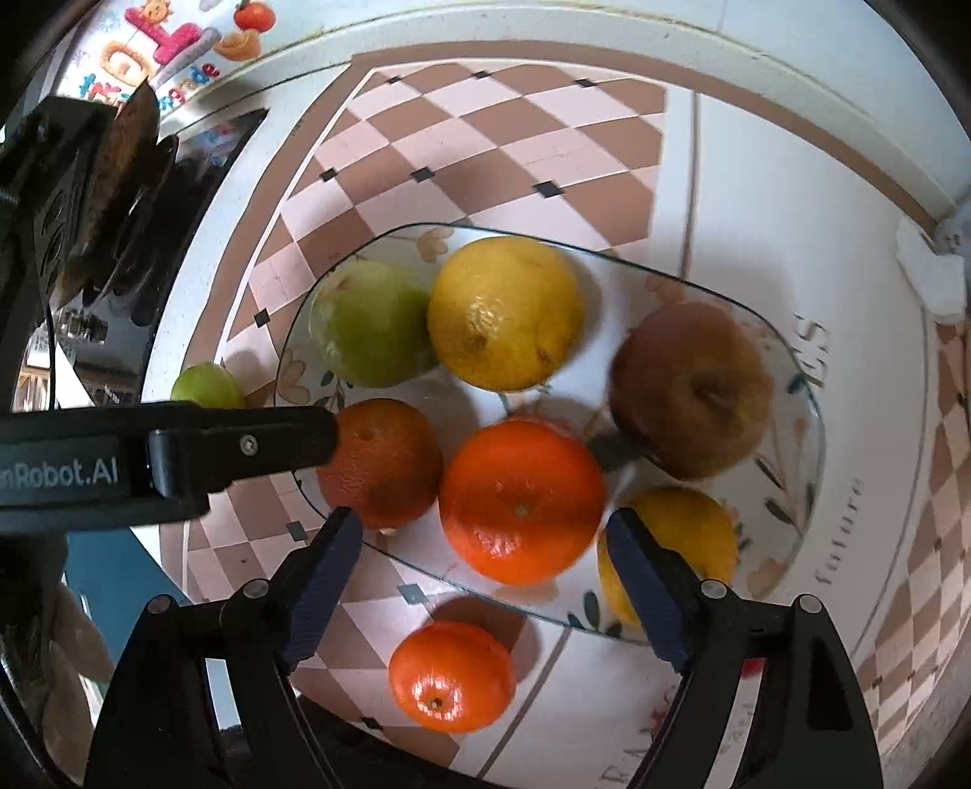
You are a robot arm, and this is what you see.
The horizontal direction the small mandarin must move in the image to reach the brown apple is right.
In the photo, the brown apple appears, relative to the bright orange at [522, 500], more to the right.
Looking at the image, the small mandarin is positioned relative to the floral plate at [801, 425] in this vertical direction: down.
